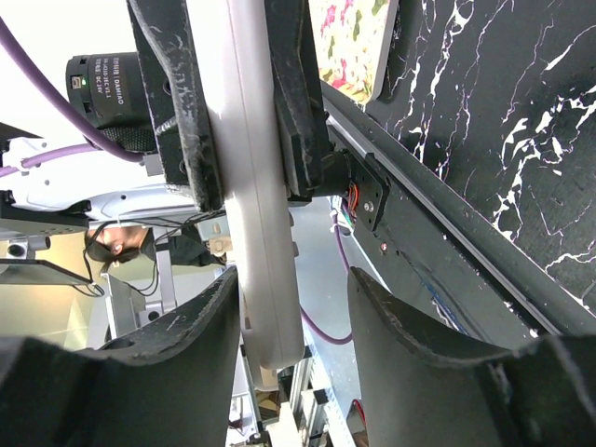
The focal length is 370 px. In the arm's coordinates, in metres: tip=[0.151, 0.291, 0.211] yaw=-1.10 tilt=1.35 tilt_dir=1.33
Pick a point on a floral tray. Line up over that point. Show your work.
Floral tray: pixel (358, 43)
Where the gripper would land: right of the picture
Gap right in the picture ≈ -0.318 m
Gap up in the picture ≈ 0.193 m
Picture right, in the arm's axes = (cos(yaw), sin(yaw)) = (cos(-1.10), sin(-1.10)) = (0.454, -0.891)
Picture up, in the arm's axes = (-sin(yaw), cos(yaw)) = (0.891, 0.454)
Move = gap right * picture right + gap up * picture up = -0.318 * (0.454, -0.891) + 0.193 * (0.891, 0.454) = (0.028, 0.371) m
New position = tip + move = (0.151, 0.291) + (0.028, 0.371) = (0.179, 0.662) m
Distance to move = sqrt(0.028^2 + 0.371^2) = 0.372 m
Lined up already (within 0.02 m)? 0.372 >= 0.02, so no
